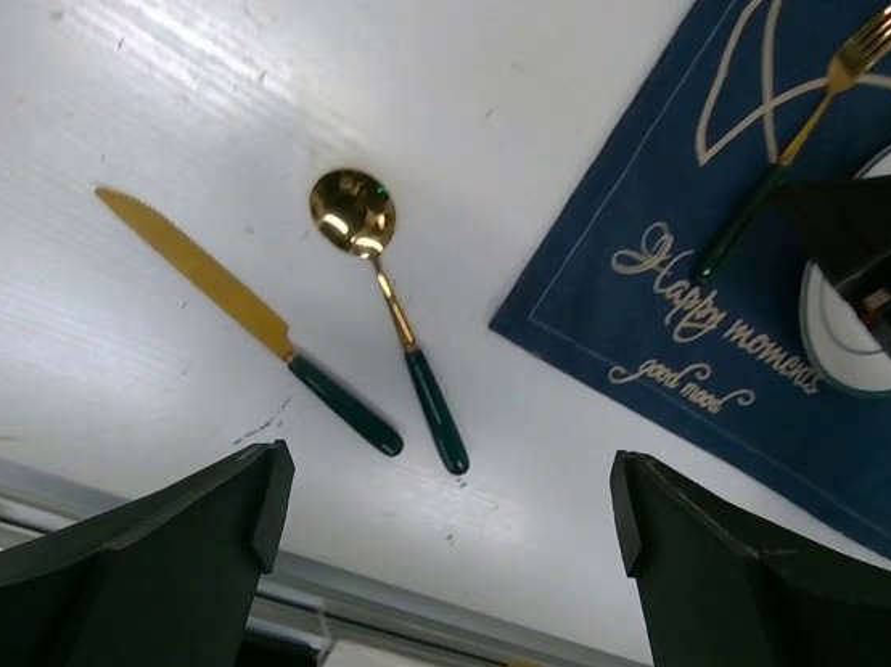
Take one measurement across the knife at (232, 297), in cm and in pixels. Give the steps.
True size ≈ 19.2 cm
Opposite edges: (113, 189), (401, 449)
Apparent size = √((401 − 113)² + (449 − 189)²) = 388 px
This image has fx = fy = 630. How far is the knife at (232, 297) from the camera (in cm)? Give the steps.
Depth = focal length × true size / apparent size = 630 × 19.2 / 388 = 31.2 cm
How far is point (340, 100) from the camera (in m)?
0.297
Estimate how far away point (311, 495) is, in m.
0.369
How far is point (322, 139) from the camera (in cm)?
30.1
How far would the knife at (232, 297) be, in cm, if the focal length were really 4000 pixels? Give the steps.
Depth = focal length × true size / apparent size = 4000 × 19.2 / 388 = 197.9 cm
